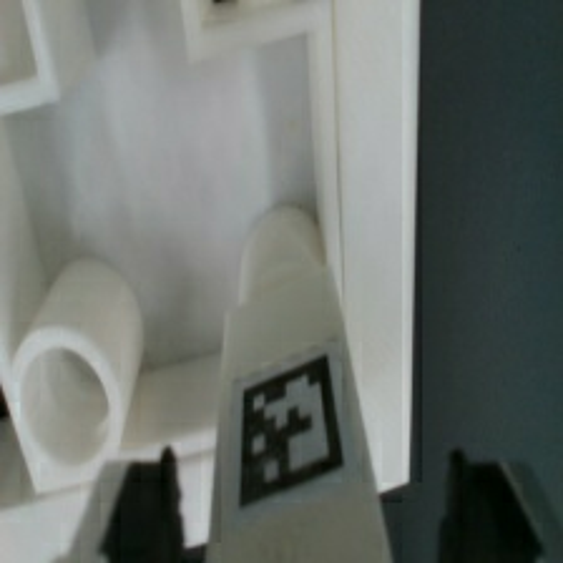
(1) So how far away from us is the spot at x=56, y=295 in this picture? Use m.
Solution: 0.123m, roughly.
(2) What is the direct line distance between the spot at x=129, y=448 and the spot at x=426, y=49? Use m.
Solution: It's about 0.120m.
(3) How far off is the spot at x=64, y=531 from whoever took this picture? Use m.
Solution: Maybe 0.134m.
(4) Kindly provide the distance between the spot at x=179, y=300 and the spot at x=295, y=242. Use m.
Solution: That's roughly 0.047m.
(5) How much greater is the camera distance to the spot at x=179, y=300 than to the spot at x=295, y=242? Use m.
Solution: The spot at x=179, y=300 is farther by 0.020m.
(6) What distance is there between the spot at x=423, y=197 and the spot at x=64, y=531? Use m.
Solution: Estimated: 0.139m.
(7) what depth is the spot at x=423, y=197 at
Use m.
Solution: Approximately 0.141m.
